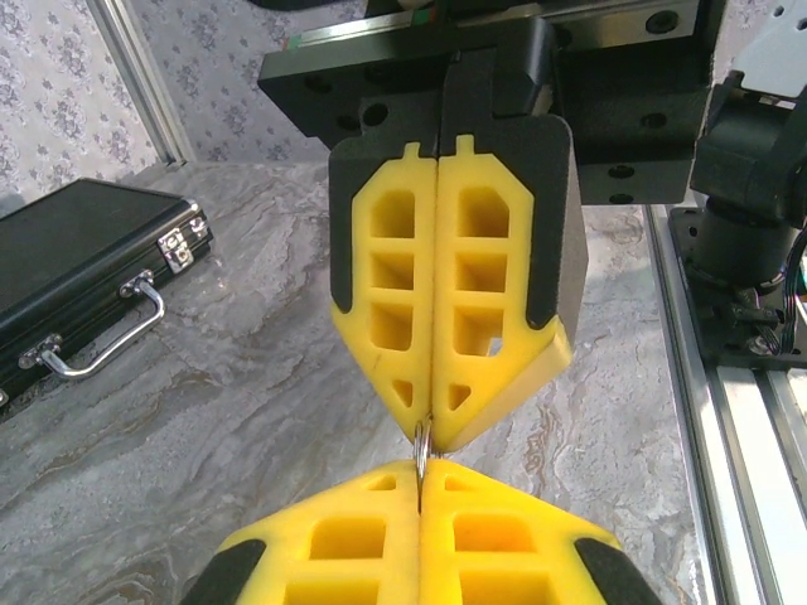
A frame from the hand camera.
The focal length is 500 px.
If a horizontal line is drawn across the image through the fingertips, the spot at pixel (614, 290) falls above it.
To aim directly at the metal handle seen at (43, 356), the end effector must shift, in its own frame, down.
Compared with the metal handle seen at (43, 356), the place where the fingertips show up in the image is lower.
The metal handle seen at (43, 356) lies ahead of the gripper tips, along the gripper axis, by 0.263 m.
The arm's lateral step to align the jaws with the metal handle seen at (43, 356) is 0.297 m left.
